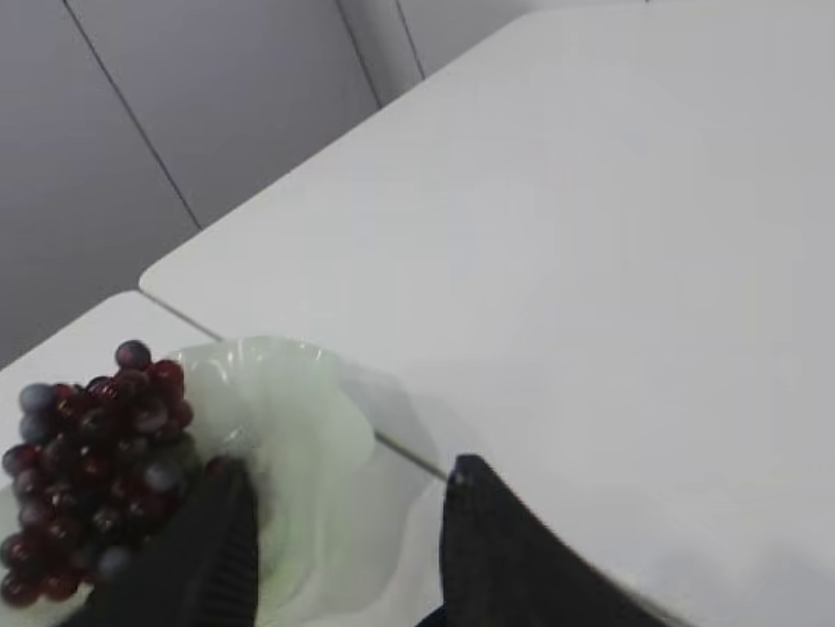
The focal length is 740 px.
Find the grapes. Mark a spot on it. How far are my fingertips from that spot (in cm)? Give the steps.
Where the fingertips would meet: at (345, 477), depth ≈ 12.1 cm
Grapes: at (91, 474), depth ≈ 36.2 cm
Ahead = object depth − fingertip depth = 36.2 − 12.1 = 24.1 cm
Right of the fingertips ≈ -12.5 cm
Down from the fingertips ≈ 4.8 cm
Distance = √(ahead² + right² + down²) = √(24.1² + (-12.5)² + 4.8²) = 27.6 cm
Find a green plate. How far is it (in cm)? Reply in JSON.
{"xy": [304, 442], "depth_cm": 41.2}
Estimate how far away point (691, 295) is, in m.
0.41
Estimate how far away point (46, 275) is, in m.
1.00
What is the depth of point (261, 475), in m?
0.42
